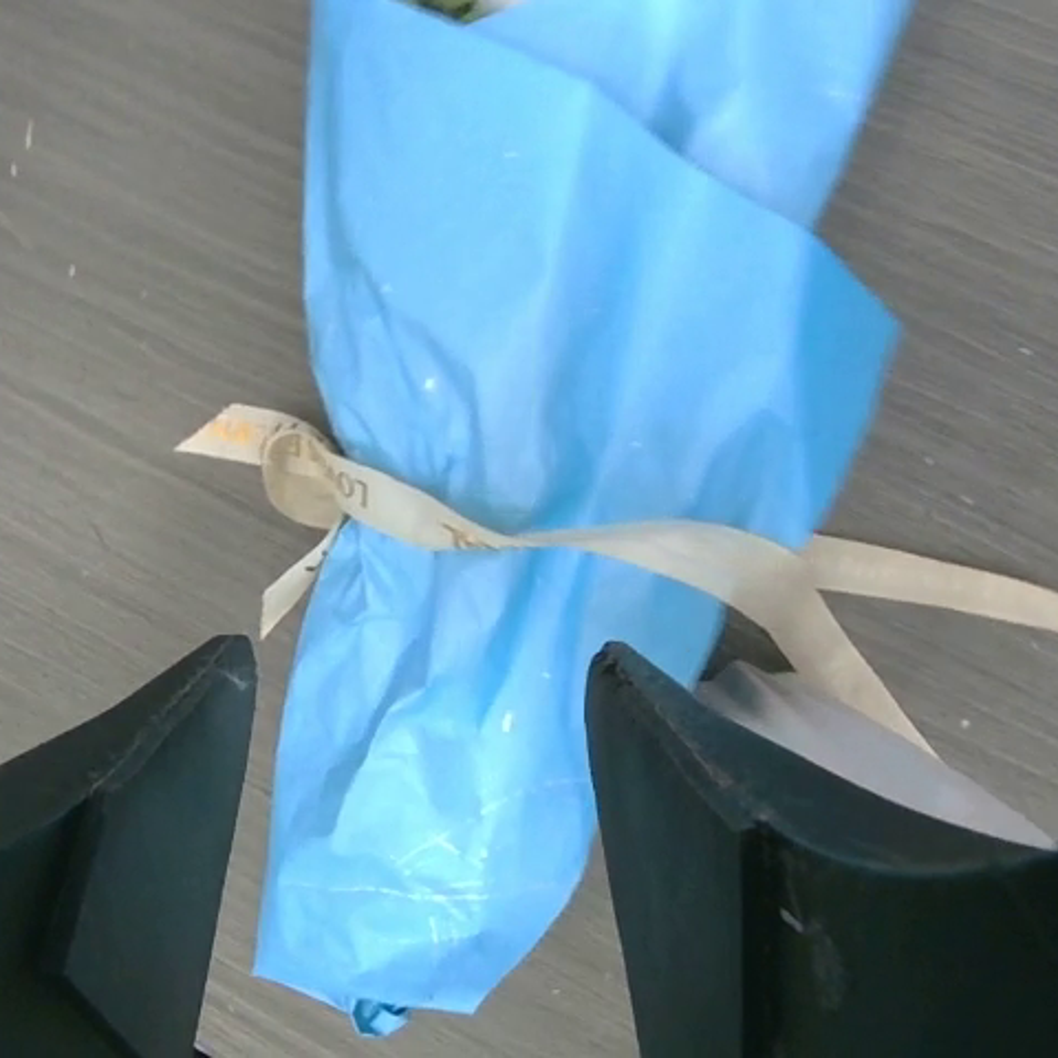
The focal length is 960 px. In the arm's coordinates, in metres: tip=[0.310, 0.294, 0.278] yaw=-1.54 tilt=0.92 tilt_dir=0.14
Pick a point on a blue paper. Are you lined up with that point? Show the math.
Blue paper: at (602, 342)
Where the gripper would land if lowered vertically: (492, 612)
Gap right in the image ≈ 0.039 m
Gap up in the image ≈ 0.094 m
Image right, in the arm's axes = (cos(yaw), sin(yaw)) = (cos(-1.54), sin(-1.54)) = (0.031, -1.000)
Image up, in the arm's axes = (-sin(yaw), cos(yaw)) = (1.000, 0.031)
Move = gap right × image right + gap up × image up = 0.039 × (0.031, -1.000) + 0.094 × (1.000, 0.031) = (0.095, -0.036) m
Target = tip + move = (0.310, 0.294) + (0.095, -0.036) = (0.405, 0.258) m
Length of the move = √(0.095² + (-0.036)²) = 0.102 m
Lined up (within 0.02 m)? 0.102 ≥ 0.02, so no
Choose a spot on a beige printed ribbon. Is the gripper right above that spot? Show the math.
Beige printed ribbon: at (737, 567)
Where the gripper would land if lowered vertically: (492, 612)
Gap right in the image ≈ 0.079 m
Gap up in the image ≈ 0.016 m
Image right, in the arm's axes = (cos(yaw), sin(yaw)) = (cos(-1.54), sin(-1.54)) = (0.031, -1.000)
Image up, in the arm's axes = (-sin(yaw), cos(yaw)) = (1.000, 0.031)
Move = gap right × image right + gap up × image up = 0.079 × (0.031, -1.000) + 0.016 × (1.000, 0.031) = (0.018, -0.079) m
Target = tip + move = (0.310, 0.294) + (0.018, -0.079) = (0.328, 0.215) m
Length of the move = √(0.018² + (-0.079)²) = 0.081 m
Lined up (within 0.02 m)? 0.081 ≥ 0.02, so no
